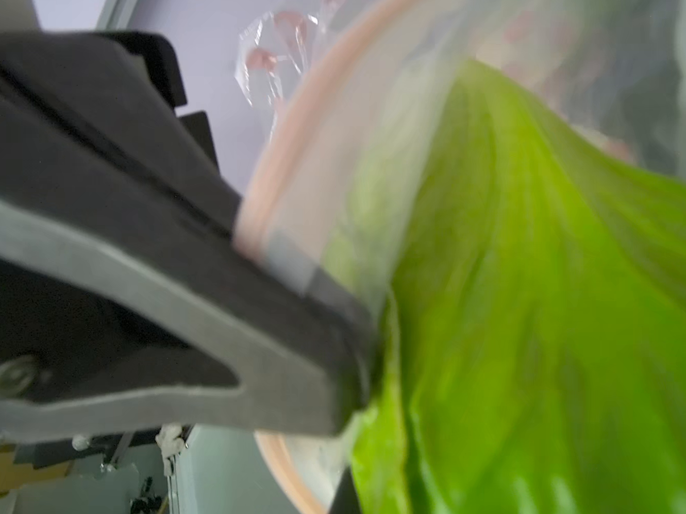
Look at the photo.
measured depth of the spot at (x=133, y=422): 3.2 in
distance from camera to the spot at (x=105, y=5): 19.4 in
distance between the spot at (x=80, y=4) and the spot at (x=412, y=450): 25.6 in
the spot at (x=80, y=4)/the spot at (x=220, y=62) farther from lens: the spot at (x=220, y=62)
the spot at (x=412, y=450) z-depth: 2.6 in
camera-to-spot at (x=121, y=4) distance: 19.5 in
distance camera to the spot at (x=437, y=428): 2.6 in
